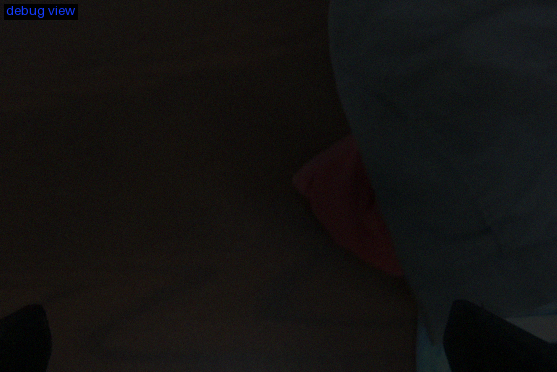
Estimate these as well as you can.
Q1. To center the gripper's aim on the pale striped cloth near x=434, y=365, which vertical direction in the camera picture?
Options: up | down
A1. down

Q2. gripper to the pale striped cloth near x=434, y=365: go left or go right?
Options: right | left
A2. right

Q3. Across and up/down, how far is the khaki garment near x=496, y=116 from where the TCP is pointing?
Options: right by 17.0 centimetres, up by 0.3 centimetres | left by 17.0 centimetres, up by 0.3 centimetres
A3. right by 17.0 centimetres, up by 0.3 centimetres

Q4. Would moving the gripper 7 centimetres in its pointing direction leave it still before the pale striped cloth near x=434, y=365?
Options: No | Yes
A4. Yes

